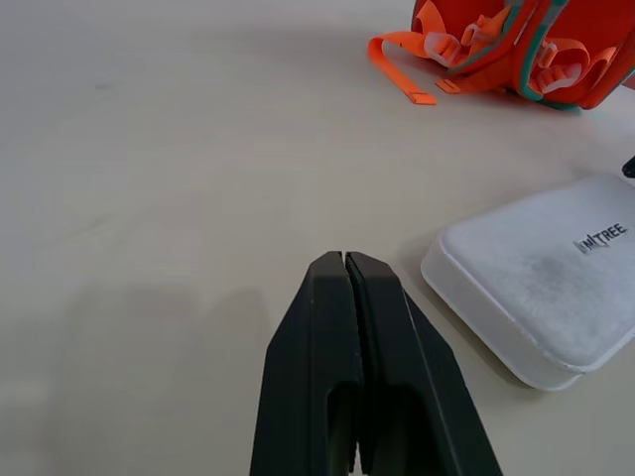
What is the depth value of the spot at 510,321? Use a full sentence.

The distance from the camera to the spot at 510,321 is 13.0 centimetres.

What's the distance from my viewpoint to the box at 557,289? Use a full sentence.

The box at 557,289 sits 13.9 centimetres from the camera.

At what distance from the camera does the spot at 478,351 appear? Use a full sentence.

From where the picture was taken, the spot at 478,351 is about 14.5 centimetres away.

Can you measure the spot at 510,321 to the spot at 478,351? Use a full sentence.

The real-world distance between the spot at 510,321 and the spot at 478,351 is approximately 2.2 centimetres.

